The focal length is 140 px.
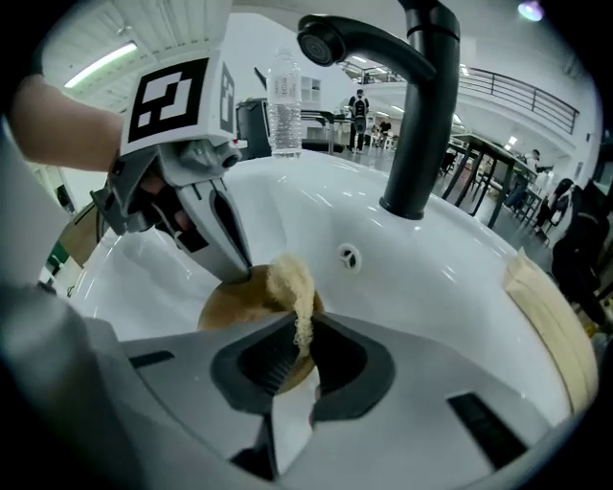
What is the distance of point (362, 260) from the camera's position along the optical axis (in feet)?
0.370

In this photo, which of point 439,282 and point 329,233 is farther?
point 329,233

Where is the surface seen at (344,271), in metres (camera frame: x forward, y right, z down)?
(0.124, 0.033, 0.026)

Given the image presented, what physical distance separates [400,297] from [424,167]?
98 millimetres

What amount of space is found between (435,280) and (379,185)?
123 millimetres

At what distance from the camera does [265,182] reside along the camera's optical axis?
21.5 cm

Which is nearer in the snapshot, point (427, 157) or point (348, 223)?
point (427, 157)

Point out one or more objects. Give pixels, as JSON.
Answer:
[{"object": "bowl", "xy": [230, 304]}]

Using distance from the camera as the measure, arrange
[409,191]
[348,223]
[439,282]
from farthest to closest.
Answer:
1. [348,223]
2. [409,191]
3. [439,282]

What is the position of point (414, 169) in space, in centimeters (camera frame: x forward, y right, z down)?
(9.0, 8.4, -5.6)

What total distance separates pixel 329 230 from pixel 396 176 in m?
0.078

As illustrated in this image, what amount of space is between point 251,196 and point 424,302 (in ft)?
0.806

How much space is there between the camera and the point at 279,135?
239mm

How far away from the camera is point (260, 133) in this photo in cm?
194.5

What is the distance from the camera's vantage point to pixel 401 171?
99 mm

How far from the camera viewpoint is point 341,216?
141mm

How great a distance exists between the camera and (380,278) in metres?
0.100

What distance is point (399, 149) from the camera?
0.095 metres
